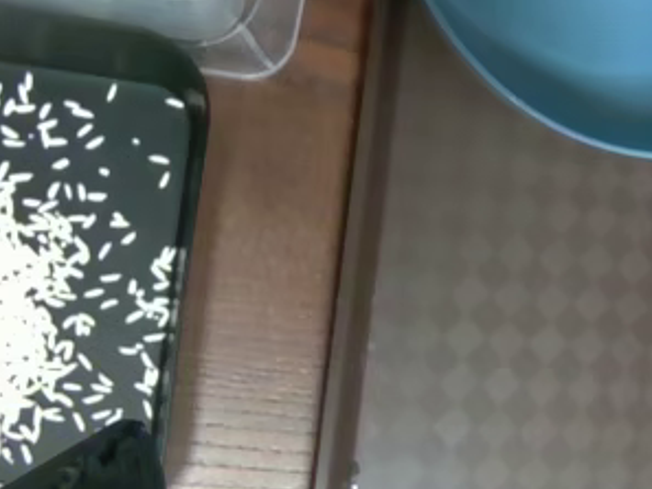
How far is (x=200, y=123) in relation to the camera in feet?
0.894

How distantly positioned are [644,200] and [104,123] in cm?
21.5

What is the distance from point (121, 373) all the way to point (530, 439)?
0.513ft

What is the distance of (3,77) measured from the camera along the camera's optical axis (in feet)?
0.881

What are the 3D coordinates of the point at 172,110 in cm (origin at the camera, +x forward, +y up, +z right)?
(27.3, 4.9, -5.5)

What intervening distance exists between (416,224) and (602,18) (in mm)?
119

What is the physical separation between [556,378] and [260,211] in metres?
0.135

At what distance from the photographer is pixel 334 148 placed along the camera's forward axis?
27.8cm

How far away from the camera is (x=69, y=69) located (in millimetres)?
270

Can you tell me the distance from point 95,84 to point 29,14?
0.031 metres

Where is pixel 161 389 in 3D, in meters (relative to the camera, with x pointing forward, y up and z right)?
(0.273, -0.051, -0.057)

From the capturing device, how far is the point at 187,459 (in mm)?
275

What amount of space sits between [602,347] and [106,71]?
0.219m

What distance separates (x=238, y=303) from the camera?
27.6 cm

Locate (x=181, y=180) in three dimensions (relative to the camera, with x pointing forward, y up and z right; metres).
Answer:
(0.273, 0.024, -0.051)

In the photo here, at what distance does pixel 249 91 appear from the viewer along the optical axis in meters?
0.276

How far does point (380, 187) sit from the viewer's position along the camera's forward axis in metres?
0.278

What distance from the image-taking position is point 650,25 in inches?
11.14
